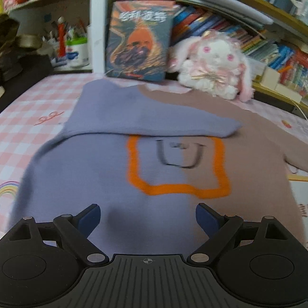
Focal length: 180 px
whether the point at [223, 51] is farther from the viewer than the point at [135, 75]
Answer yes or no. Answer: No
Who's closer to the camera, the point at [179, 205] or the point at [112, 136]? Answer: point at [179, 205]
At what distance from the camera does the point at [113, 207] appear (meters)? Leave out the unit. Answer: 0.174
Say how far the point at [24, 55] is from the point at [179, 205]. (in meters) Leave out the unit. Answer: 0.683
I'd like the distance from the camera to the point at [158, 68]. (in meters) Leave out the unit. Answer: 0.405
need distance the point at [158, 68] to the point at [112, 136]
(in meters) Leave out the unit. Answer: 0.256
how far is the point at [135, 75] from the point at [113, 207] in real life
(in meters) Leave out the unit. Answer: 0.362
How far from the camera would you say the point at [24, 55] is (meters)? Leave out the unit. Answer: 0.429
